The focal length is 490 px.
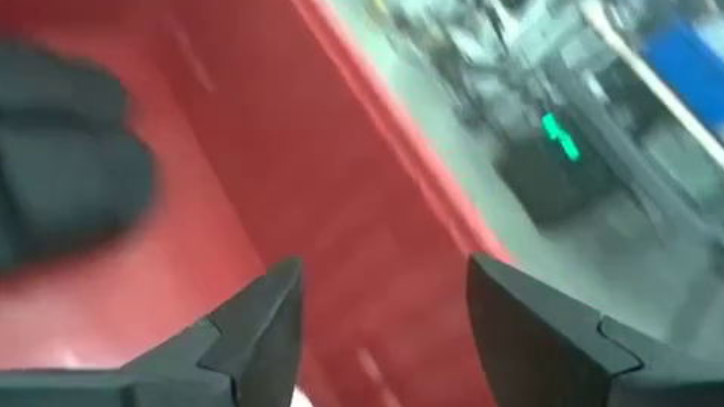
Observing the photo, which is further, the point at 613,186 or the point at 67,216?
the point at 613,186

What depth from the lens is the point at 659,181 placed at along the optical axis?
7.994 ft

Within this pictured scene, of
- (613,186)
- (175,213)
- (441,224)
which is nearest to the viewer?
(441,224)

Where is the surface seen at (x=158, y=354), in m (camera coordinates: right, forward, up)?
(-0.026, 0.062, -0.019)

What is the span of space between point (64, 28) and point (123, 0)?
59 mm

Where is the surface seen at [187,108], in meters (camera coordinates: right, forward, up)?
(-0.167, 0.462, 0.091)

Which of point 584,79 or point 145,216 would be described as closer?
point 145,216

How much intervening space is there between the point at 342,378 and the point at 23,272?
247mm

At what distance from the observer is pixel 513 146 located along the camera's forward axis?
102.73 inches

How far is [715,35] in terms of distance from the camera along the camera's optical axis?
2457mm

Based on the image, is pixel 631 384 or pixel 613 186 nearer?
pixel 631 384

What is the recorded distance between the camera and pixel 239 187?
43.8 centimetres

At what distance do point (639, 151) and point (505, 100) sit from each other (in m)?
0.73

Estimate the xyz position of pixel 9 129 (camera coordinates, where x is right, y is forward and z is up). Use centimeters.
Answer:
(-24.4, 32.6, 5.1)

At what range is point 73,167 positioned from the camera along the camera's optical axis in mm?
340

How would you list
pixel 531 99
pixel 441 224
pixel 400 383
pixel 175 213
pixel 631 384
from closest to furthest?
pixel 631 384 → pixel 441 224 → pixel 400 383 → pixel 175 213 → pixel 531 99

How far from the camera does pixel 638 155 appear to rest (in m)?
2.45

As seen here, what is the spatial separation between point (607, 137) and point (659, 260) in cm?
100.6

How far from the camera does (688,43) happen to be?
217.4 centimetres

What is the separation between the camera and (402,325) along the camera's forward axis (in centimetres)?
35.1

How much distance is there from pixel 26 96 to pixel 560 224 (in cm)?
248.7

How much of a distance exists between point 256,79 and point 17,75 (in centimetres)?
17.3

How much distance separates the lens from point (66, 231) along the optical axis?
0.33 meters
